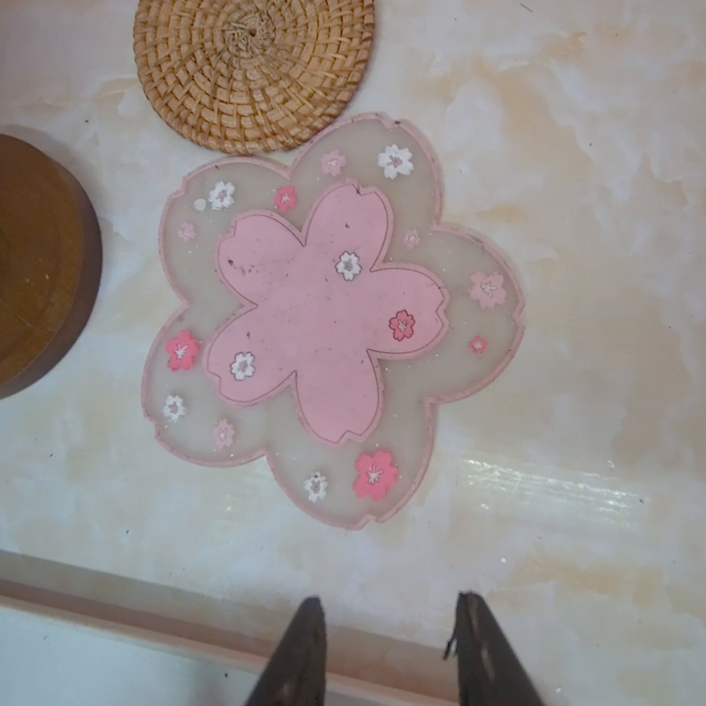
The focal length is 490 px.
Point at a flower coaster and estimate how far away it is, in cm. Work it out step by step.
Location: (350, 315)
Endpoints: (205, 464), (432, 151)
Span in pixels = √((432 − 205)² + (464 − 151)²) = 387 px
Actual span ≈ 15.0 cm
Depth = focal length × actual span ÷ span in pixels = 490 × 15.0 ÷ 387 = 19.0 cm
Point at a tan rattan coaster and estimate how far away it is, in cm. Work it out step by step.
Location: (254, 14)
Endpoints: (133, 42), (371, 42)
Span in pixels = 371 − 133 = 238 px
Actual span ≈ 10.7 cm
Depth = focal length × actual span ÷ span in pixels = 490 × 10.7 ÷ 238 = 22.0 cm
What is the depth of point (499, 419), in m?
0.185
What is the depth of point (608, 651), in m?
0.171
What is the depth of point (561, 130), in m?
0.199
